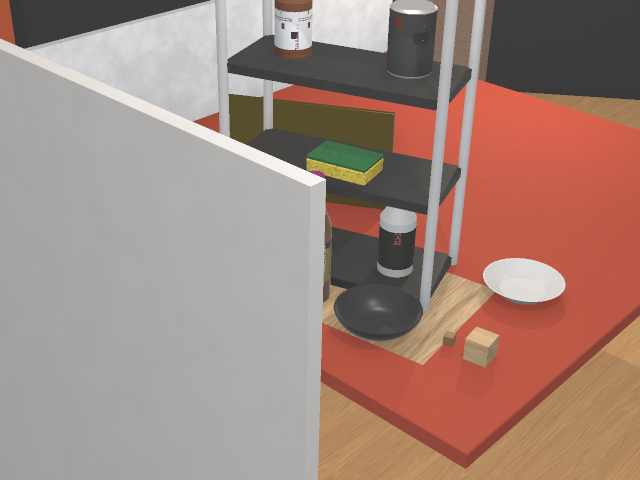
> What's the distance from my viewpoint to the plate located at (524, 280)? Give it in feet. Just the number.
5.5
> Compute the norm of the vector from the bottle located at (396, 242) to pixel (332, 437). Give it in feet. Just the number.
2.7
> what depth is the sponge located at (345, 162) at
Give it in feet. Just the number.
5.2
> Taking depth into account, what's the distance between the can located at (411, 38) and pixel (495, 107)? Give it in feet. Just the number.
3.2
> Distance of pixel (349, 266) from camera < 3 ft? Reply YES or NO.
NO.
